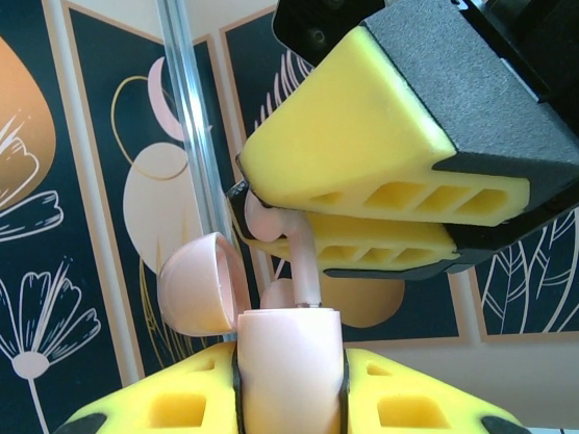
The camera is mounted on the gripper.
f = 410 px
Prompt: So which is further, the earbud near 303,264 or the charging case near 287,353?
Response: The earbud.

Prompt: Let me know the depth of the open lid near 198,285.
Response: 0.089 meters.

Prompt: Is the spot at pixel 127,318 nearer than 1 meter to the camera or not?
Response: Yes.

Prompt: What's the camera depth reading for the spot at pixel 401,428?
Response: 0.065 meters.

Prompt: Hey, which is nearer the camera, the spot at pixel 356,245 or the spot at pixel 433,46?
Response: The spot at pixel 433,46.

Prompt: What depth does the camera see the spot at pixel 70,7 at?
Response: 0.611 meters.

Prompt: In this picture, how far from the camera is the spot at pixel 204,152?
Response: 0.802 meters.

